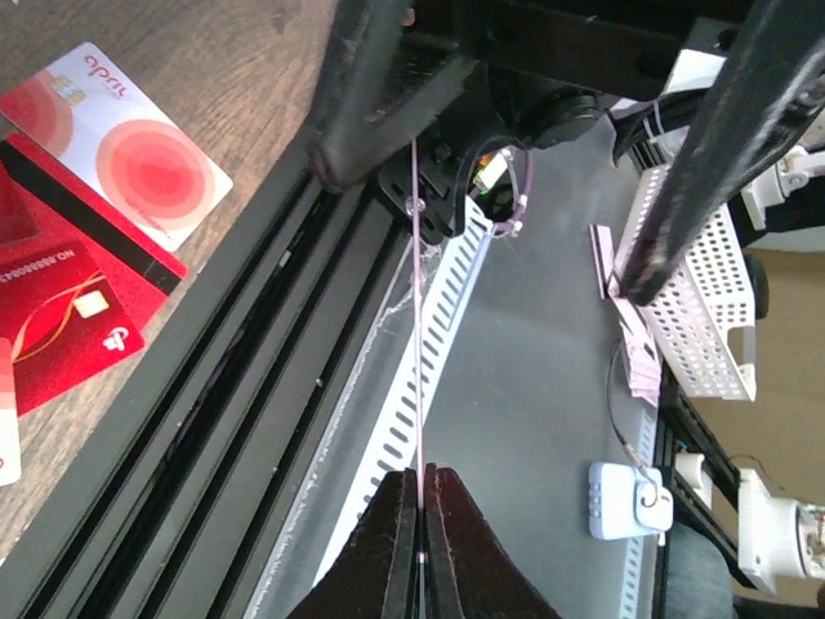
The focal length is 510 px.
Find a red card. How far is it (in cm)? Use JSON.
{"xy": [67, 328], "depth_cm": 20.4}
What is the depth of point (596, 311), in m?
0.554
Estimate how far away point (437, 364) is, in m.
0.358
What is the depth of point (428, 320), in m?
0.357
